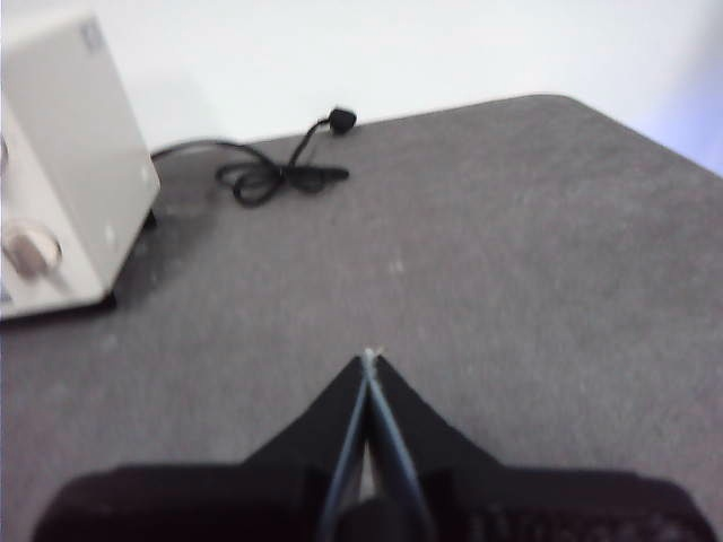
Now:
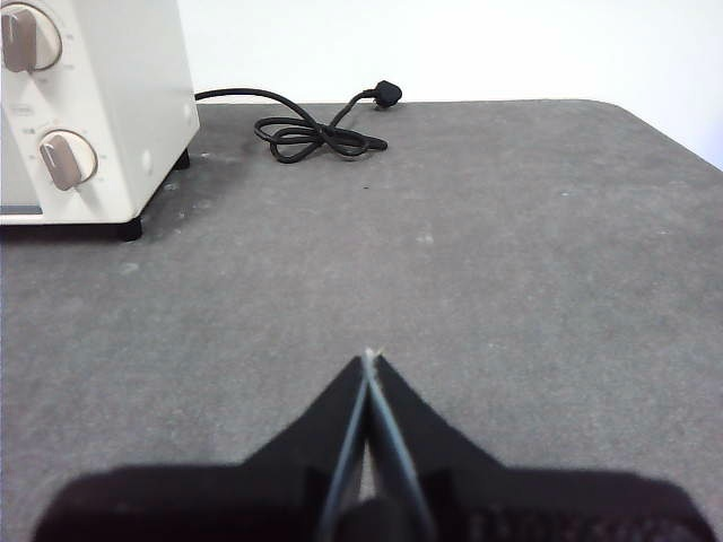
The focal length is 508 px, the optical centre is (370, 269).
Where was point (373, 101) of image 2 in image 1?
[329, 128]
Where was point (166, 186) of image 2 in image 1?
[136, 249]
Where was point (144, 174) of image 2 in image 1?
[109, 250]
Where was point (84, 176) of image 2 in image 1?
[49, 266]
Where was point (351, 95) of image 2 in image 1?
[307, 127]
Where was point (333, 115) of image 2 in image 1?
[292, 150]
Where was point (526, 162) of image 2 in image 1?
[486, 170]
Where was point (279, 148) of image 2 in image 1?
[242, 194]
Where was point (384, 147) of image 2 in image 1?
[346, 175]
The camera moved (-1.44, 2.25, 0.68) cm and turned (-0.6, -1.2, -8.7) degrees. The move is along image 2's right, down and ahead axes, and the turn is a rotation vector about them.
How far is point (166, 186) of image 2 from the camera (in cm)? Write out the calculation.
Same point in image 1: (136, 249)
Lens distortion: small
Corrected for the turn = (136, 249) rotated by (0.6, 1.2, 8.7) degrees = (155, 210)
Disparity in y = 210 - 186 = 24 px
Pixels from centre = 210 - 269 = -59 px
Depth = (focal length · move down - pixels from centre · move ahead) / disparity = (508 · 2.25 - (-59) · 0.68) / 24 = (1143 - (-40.12)) / 24 = 1183.12 / 24 = 49.3 cm
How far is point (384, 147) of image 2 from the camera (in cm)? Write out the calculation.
Same point in image 1: (346, 175)
Lens distortion: small
Corrected for the turn = (346, 175) rotated by (0.6, 1.2, 8.7) degrees = (371, 168)
Disparity in y = 168 - 147 = 21 px
Pixels from centre = 168 - 269 = -101 px
Depth = (focal length · move down - pixels from centre · move ahead) / disparity = (508 · 2.25 - (-101) · 0.68) / 21 = (1143 - (-68.68)) / 21 = 1211.68 / 21 = 57.7 cm
